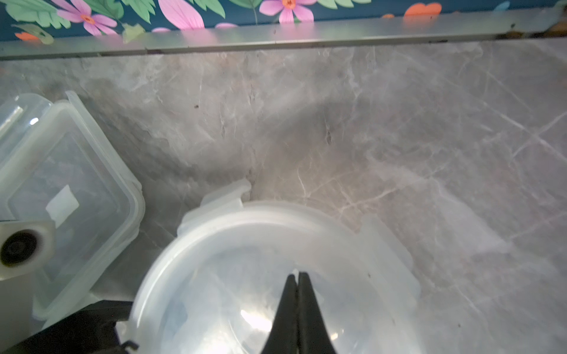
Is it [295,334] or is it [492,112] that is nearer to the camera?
[295,334]

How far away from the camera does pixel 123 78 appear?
8.60 inches

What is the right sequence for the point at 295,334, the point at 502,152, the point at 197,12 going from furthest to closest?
the point at 197,12 > the point at 502,152 > the point at 295,334

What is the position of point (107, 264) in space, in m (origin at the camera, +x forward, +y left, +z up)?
(0.207, 0.191, -0.089)

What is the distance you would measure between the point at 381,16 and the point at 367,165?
128mm

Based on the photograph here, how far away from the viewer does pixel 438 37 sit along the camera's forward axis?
174 mm

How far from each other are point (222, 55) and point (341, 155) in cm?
15.4

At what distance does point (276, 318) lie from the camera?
0.228ft

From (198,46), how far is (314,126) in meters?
0.151

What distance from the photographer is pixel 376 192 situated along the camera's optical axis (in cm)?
17.0

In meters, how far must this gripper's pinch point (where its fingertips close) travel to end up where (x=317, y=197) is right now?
0.091

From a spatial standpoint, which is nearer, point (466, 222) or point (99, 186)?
point (466, 222)

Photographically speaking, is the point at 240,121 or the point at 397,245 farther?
the point at 240,121

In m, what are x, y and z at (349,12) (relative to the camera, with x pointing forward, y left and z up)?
(0.181, -0.054, 0.137)

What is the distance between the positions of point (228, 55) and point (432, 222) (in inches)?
9.37

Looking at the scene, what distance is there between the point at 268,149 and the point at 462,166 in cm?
16.2

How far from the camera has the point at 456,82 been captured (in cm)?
16.7

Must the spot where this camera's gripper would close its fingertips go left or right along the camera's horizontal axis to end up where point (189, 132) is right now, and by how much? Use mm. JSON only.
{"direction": "left", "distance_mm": 103}

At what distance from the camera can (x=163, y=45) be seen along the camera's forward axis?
216 millimetres

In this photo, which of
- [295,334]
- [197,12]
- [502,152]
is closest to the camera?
[295,334]

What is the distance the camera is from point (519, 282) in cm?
15.0

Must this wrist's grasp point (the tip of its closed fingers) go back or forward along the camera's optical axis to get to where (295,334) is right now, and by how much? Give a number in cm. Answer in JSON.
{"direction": "back", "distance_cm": 3.2}

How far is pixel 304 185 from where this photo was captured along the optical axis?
18.0 cm

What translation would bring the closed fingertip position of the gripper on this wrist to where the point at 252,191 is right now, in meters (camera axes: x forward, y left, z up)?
(0.092, 0.036, 0.035)

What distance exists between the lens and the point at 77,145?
220mm

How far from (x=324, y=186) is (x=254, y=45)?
15.0 cm

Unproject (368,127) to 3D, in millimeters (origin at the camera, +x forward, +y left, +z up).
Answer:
(174, -69, 37)
